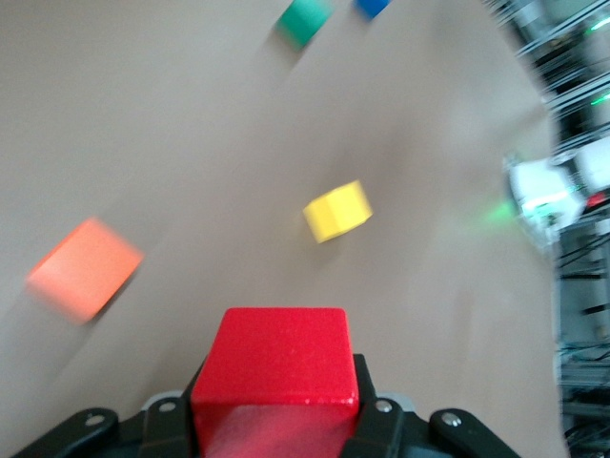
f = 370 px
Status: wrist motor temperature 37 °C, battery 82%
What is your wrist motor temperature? 37 °C
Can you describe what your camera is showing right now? My gripper is at the bottom of the view with a red block between its fingers, above a plain surface with orange, yellow, green and blue blocks on it and some equipment along the right side.
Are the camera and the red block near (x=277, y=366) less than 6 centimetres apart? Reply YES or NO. NO
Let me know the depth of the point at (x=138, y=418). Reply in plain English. In this image, the depth of the point at (x=138, y=418) is roughly 12 centimetres.
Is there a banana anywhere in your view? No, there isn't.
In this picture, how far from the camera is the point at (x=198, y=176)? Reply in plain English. The point at (x=198, y=176) has a depth from the camera of 39 centimetres.
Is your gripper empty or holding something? It is holding a red block between its fingers.
